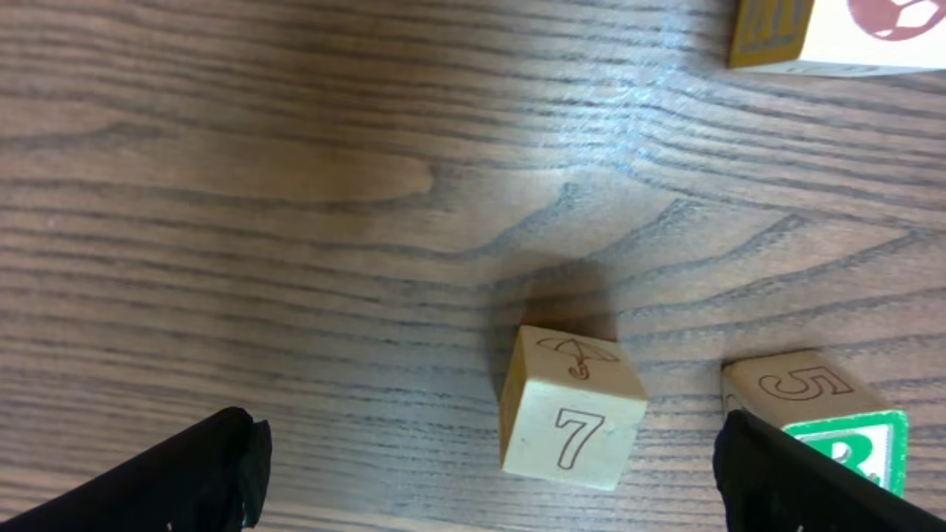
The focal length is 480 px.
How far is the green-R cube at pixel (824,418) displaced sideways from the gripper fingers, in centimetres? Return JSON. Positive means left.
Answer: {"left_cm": -8.5}
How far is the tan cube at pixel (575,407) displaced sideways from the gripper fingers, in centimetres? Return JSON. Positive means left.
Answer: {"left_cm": -2.5}
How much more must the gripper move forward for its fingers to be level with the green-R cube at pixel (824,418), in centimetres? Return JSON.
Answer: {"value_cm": 1.6}
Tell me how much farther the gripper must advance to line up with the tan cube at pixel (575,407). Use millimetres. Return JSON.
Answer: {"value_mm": 17}
